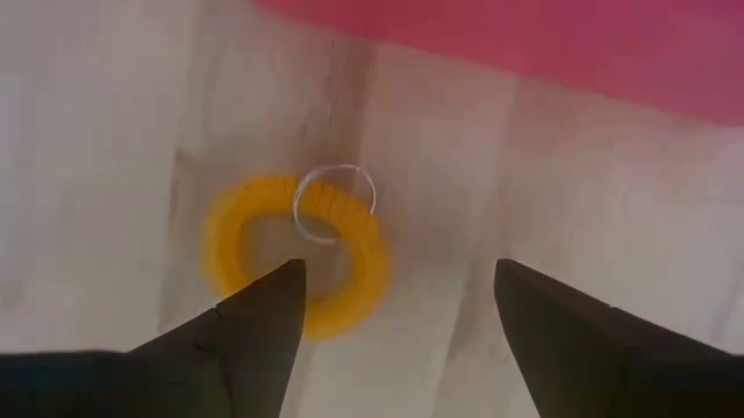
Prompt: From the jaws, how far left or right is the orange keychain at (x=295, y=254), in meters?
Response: 0.031 m left.

